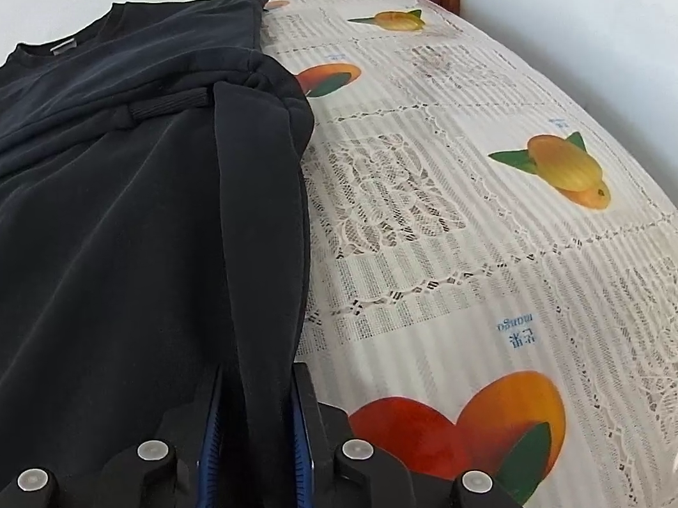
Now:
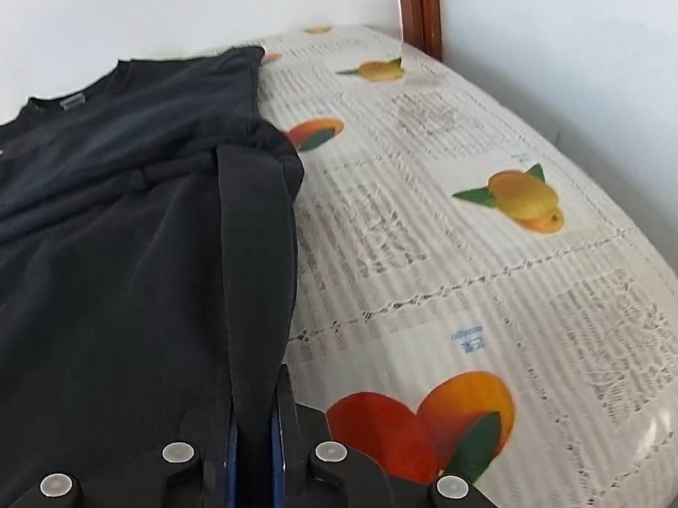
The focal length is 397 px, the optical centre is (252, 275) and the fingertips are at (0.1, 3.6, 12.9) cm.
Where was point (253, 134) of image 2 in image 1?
[255, 71]
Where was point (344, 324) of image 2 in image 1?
[368, 304]
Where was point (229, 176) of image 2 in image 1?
[223, 118]
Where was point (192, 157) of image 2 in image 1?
[185, 93]
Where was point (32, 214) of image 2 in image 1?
[8, 157]
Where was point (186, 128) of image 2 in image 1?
[180, 61]
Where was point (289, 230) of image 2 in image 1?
[297, 183]
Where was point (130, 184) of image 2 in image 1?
[114, 121]
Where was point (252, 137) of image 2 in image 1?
[253, 74]
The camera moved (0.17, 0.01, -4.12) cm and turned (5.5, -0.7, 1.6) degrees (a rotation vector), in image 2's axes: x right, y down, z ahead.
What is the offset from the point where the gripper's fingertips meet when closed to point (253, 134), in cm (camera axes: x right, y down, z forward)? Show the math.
Match in image 1: (255, 71)
Lens distortion: too large to triangulate
Depth ≈ 26.3 cm
Right of the camera ≈ 0.1 cm
Down from the camera ≈ -9.8 cm
From the fingertips = (right, down, depth) - fingertips = (0.1, -9.8, 26.3) - (0.1, 3.6, 12.9) = (0.0, -13.4, 13.4) cm
Would closing now pinch that exact spot? no
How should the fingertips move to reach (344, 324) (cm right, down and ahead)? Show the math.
Match in image 1: (368, 304)
Lens distortion: small
With the camera's turn undone = (368, 304) rotated by (-5.5, 0.7, -1.6) degrees = (376, 339)
Parallax in x = 376 - 344 = 32 px
Pixels from centre = 376 - 252 = 124 px
Depth = (focal length * move right - pixels from centre * move ahead) / parallax = (397 * 0.17 - 124 * (-4.12)) / 32 = (67.49 - (-510.88)) / 32 = 578.37 / 32 = 18.1 cm
Right of the camera = (x - centre x) * depth / focal length = (344 - 252) * 18.1 / 397 = 4.2 cm
Down from the camera = (y - centre y) * depth / focal length = (324 - 275) * 18.1 / 397 = 2.2 cm
From the fingertips = (right, down, depth) - fingertips = (4.2, 2.2, 18.1) - (0.1, 3.6, 12.9) = (4.1, -1.4, 5.2) cm
Would closing now pinch that exact spot? no
